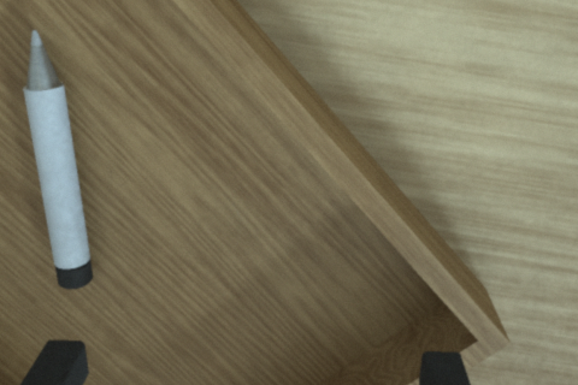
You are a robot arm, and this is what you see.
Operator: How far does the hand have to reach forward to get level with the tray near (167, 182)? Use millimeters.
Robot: 97
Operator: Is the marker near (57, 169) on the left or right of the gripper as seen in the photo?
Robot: left
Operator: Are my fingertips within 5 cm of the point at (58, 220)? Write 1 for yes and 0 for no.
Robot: 0
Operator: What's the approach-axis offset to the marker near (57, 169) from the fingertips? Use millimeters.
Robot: 86
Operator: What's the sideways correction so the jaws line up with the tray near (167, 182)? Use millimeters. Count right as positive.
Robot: -40
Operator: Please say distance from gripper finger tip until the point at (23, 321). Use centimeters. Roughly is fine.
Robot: 15
